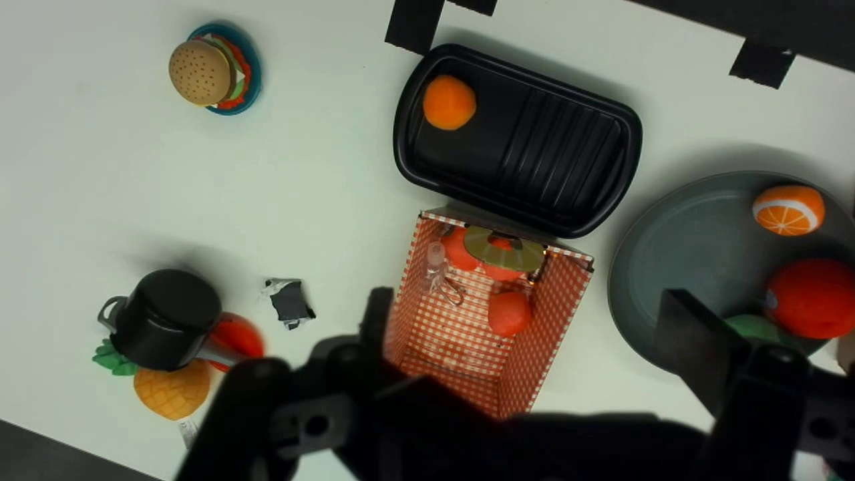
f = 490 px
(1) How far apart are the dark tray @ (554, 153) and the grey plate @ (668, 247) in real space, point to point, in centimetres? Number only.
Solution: 16.9
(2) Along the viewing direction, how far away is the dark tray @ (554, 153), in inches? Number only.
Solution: 21.1
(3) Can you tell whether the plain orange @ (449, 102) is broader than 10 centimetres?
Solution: No.
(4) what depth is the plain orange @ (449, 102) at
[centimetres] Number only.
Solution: 50.0
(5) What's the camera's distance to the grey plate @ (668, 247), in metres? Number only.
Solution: 0.553
